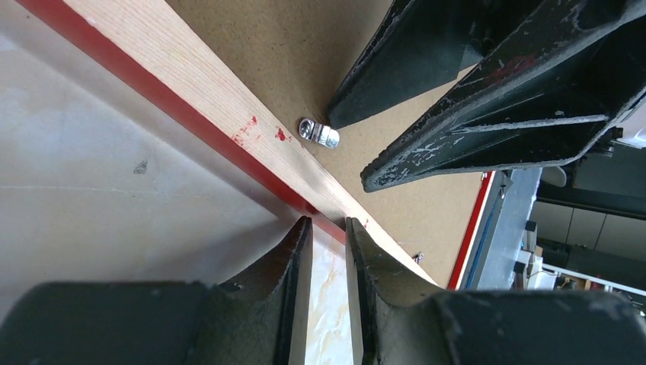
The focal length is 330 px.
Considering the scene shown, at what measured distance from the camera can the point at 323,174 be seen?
13.2 cm

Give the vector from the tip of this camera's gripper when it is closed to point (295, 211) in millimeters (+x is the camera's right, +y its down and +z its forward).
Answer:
(-15, -6, 3)

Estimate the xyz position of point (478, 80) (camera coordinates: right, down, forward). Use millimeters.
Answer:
(43, -29, 93)

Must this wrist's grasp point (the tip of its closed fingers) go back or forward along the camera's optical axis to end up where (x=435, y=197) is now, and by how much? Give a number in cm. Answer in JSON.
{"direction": "forward", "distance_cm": 12.5}

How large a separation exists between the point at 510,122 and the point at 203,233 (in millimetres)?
111

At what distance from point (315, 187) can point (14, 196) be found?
8.7 centimetres

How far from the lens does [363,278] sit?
93 mm

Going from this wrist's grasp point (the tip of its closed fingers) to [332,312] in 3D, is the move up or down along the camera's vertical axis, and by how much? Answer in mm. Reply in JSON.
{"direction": "down", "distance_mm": 58}

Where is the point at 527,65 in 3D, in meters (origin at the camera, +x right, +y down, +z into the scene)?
(0.051, -0.030, 0.084)

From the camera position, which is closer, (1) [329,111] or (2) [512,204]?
(1) [329,111]

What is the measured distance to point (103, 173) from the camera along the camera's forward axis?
0.09 m

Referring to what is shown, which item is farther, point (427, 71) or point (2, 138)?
point (427, 71)

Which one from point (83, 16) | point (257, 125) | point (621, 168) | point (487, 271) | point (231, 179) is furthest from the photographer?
point (621, 168)

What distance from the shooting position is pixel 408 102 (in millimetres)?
216

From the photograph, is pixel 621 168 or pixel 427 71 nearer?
pixel 427 71

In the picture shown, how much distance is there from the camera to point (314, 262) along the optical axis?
0.562ft

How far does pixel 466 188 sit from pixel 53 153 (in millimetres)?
333

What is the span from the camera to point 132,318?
31 millimetres

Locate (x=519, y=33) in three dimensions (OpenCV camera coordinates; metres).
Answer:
(0.050, -0.039, 0.085)

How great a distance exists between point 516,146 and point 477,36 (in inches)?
1.82

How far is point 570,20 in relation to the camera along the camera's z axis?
7.6 centimetres

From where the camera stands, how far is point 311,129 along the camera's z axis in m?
0.14

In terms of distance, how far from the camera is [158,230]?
0.340 ft

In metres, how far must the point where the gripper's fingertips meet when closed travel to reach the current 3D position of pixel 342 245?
0.04

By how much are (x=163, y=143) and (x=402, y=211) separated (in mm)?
167

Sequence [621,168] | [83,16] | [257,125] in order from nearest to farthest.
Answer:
[83,16]
[257,125]
[621,168]
